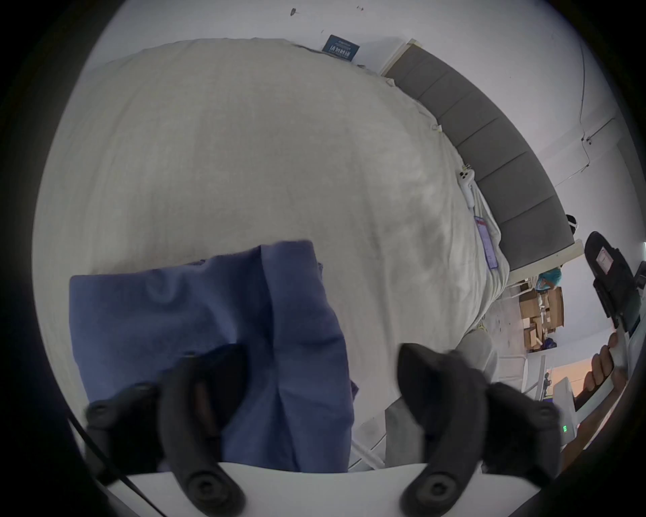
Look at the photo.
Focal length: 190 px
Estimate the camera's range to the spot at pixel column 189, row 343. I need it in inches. 4.4
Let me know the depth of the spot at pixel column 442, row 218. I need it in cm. 34.0
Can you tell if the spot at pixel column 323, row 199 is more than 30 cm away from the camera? nope
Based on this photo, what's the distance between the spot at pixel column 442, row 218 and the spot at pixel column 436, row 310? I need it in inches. 7.8
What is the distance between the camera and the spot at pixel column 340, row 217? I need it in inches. 8.6
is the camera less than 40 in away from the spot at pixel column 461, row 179 yep
